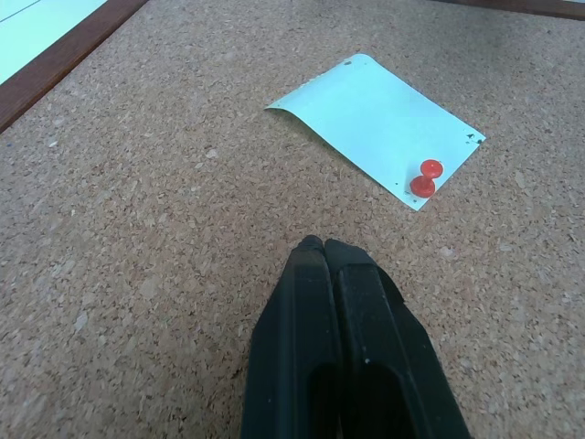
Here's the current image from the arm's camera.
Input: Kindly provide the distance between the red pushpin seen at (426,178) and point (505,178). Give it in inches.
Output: That's roughly 1.4 in.
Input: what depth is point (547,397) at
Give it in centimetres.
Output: Around 8.6 cm.
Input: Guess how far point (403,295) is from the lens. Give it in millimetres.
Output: The depth is 100 mm.
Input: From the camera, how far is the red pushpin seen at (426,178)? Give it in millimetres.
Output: The depth is 118 mm.
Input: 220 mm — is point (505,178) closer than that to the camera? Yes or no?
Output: yes
